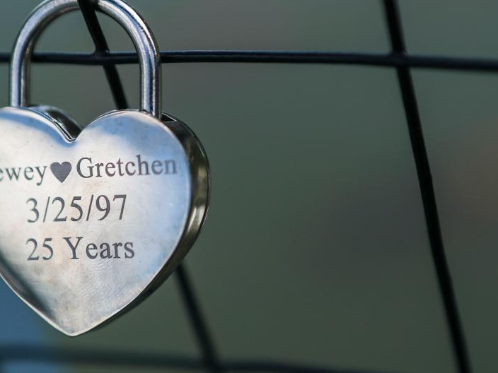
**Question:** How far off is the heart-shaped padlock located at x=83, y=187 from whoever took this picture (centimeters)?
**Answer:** 21.3 cm

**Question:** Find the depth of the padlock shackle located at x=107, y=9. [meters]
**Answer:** 0.217 m

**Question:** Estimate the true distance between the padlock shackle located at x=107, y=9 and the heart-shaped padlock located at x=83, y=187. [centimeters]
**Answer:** 3.5 cm

